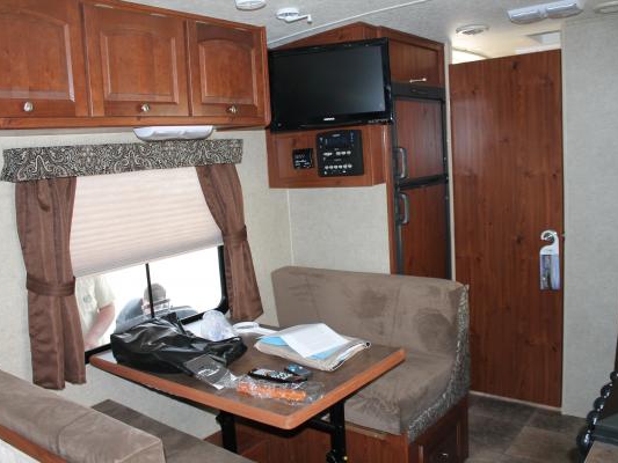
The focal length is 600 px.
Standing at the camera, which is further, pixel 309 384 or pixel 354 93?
pixel 354 93

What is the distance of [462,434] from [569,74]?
2.16 m

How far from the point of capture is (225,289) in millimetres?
3555

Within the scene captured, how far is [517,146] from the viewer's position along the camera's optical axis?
381 centimetres

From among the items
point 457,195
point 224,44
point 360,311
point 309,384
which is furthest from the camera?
point 457,195

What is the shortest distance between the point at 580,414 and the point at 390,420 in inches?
65.6

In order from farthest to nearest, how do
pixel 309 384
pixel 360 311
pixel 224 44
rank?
pixel 360 311 > pixel 224 44 > pixel 309 384

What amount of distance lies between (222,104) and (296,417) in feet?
4.98

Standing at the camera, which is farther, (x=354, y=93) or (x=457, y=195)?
(x=457, y=195)

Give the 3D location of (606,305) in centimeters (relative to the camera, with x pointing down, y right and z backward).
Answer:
(44, 176, -355)

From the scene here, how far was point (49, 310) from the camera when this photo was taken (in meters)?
2.55

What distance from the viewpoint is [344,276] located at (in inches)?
137

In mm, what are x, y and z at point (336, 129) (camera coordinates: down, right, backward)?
(-584, 158, -3398)

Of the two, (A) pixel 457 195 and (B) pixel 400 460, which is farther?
(A) pixel 457 195

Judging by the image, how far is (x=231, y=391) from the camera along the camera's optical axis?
224 centimetres

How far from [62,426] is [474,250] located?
304cm

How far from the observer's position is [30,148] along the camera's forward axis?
251 cm

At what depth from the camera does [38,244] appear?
99.9 inches

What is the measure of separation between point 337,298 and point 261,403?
141cm

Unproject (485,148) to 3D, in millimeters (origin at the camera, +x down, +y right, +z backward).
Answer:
(-545, 1157, -3935)

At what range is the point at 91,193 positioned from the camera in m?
2.79

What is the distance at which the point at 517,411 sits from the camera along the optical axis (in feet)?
12.8

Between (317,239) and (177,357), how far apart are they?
1577mm
